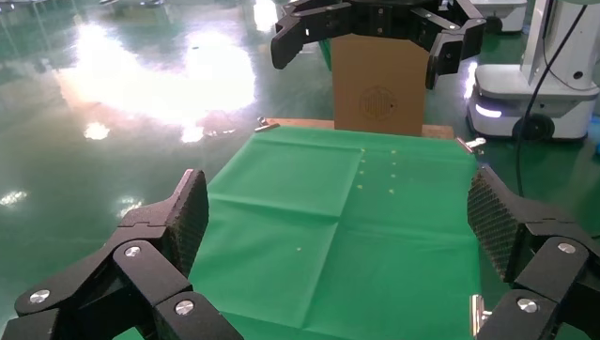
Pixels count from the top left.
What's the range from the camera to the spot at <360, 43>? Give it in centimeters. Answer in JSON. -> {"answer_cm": 155.4}
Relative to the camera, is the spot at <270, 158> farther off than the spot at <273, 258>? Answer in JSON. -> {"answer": true}
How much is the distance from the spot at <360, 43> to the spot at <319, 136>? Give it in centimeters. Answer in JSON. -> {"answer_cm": 64.6}
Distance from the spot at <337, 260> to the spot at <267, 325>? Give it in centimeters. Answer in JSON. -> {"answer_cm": 17.2}
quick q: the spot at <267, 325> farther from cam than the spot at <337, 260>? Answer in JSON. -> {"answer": false}
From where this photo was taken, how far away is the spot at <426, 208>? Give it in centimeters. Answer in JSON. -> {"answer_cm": 83.2}
